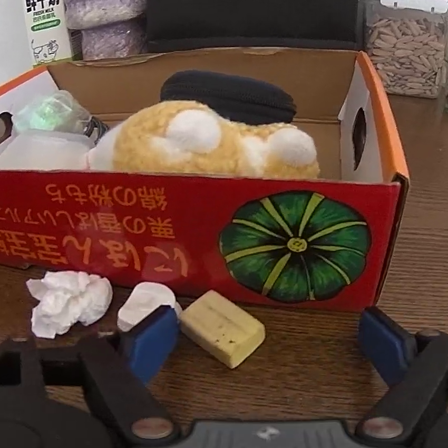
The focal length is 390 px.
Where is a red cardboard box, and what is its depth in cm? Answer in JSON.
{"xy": [273, 242], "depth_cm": 14.8}
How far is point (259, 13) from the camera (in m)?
0.395
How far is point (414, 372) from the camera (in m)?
0.074
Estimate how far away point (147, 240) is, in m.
0.157
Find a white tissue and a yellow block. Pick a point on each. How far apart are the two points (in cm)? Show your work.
White tissue: at (71, 296), depth: about 15.6 cm
Yellow block: at (214, 323), depth: about 15.2 cm
Difference in the image plane: about 6.6 cm
Depth difference = 15.6 - 15.2 = 0.4 cm
Total distance = sqrt(difference in the image plane^2 + depth difference^2) = sqrt(6.6^2 + 0.4^2) = 6.6 cm
